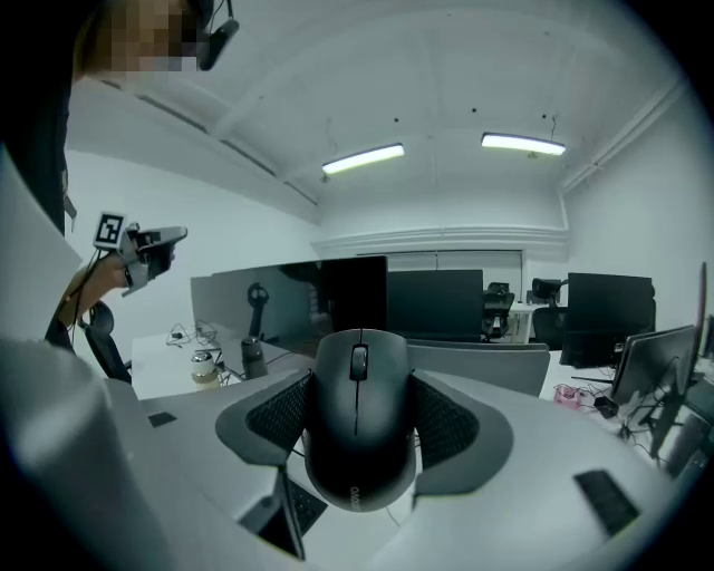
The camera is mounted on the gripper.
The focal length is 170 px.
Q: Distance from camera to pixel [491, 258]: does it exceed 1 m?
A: Yes.
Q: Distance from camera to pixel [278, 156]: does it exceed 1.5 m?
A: Yes.
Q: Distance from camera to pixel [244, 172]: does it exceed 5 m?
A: No.
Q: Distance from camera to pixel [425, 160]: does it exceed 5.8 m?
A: No.
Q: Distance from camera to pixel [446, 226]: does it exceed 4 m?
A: No.
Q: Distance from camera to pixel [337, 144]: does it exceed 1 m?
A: Yes.
